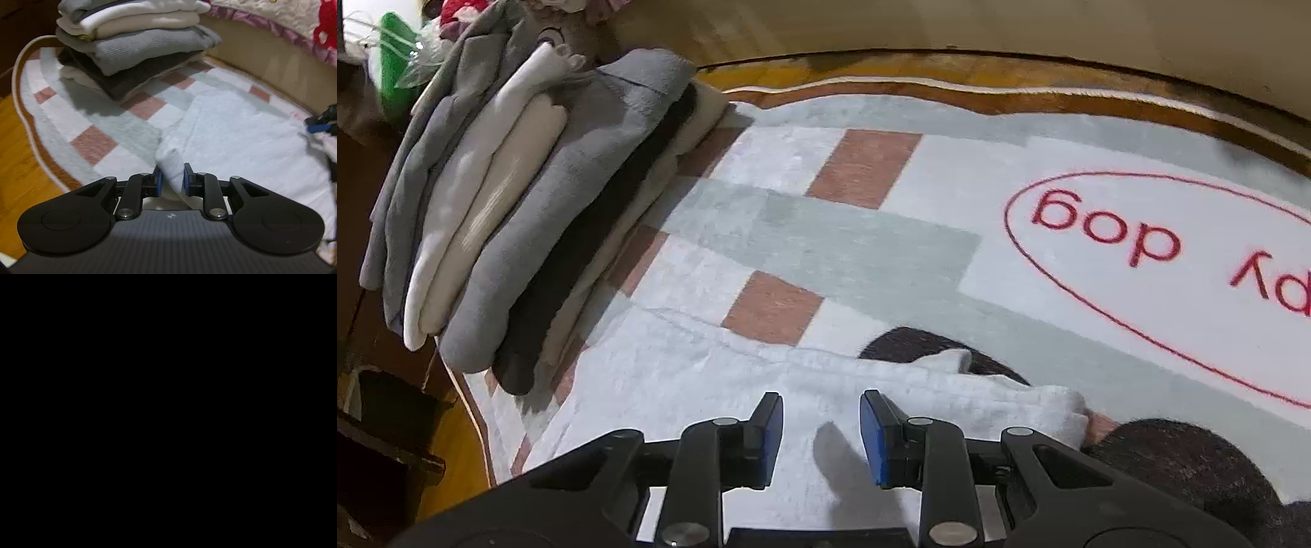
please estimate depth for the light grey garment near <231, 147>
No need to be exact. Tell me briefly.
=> The depth of the light grey garment near <231, 147> is 0.22 metres.
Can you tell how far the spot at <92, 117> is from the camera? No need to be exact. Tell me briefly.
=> The spot at <92, 117> has a depth from the camera of 0.26 metres.
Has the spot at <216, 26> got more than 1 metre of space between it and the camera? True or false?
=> false
